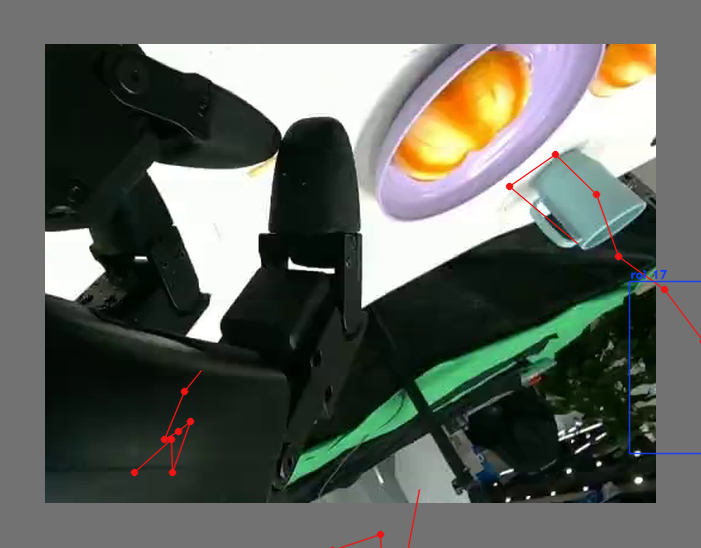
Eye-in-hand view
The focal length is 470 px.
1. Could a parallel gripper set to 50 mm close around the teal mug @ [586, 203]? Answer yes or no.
No
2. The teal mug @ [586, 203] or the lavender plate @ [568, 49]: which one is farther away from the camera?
The teal mug
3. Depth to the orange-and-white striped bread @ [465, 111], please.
303 mm
